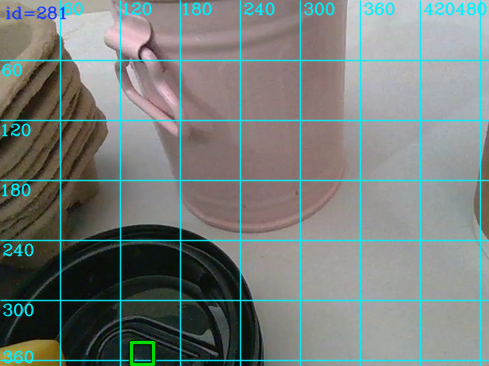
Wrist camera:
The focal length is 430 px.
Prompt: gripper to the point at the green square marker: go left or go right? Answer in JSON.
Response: {"answer": "left"}

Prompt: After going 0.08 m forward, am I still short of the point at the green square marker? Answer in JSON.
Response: {"answer": false}

